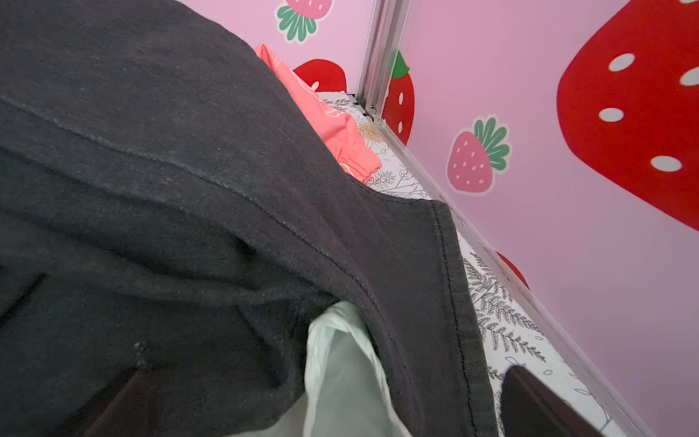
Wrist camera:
(1) please estimate depth for the point at (105, 89)
Solution: Around 4.5 inches.
(2) What's the distance to the point at (510, 49) from the camera position?
Solution: Around 12.9 inches.
(3) Is the point at (21, 125) less than 2 inches from the camera? Return a boolean.
Solution: False
(4) What's the as-the-crow-flies distance from the point at (204, 144) to the point at (298, 132)?
Solution: Around 2.4 inches.
(5) Tell me the distance from the camera to the point at (298, 132).
Solution: Around 6.8 inches.
(6) Is the point at (204, 144) in front of the point at (593, 401), as seen from the camera? Return a boolean.
Solution: True
(7) How far is the point at (253, 214) away from the point at (105, 89)?
Solution: Around 2.6 inches.
